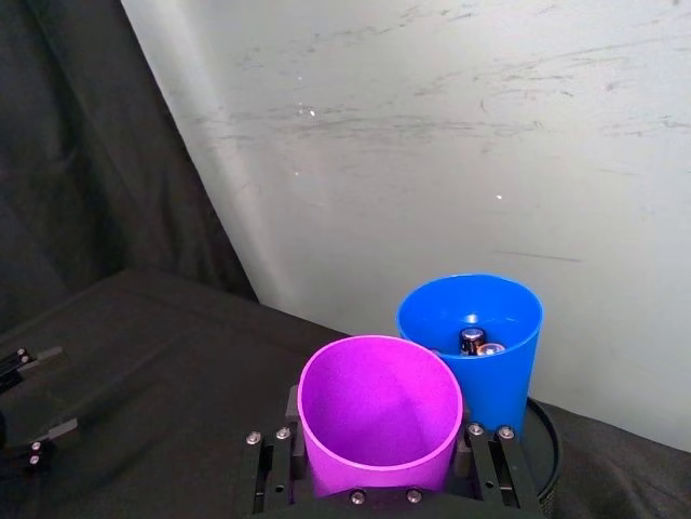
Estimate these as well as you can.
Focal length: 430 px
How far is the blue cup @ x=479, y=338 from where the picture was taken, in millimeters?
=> 223 mm.
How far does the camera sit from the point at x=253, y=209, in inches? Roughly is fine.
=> 40 in.
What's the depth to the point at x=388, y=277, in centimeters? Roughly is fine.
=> 84 cm.
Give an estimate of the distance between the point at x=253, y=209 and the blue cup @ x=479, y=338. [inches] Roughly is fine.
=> 34 in.
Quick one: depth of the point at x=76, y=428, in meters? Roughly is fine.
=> 0.31 m.
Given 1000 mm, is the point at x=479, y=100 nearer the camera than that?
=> Yes.
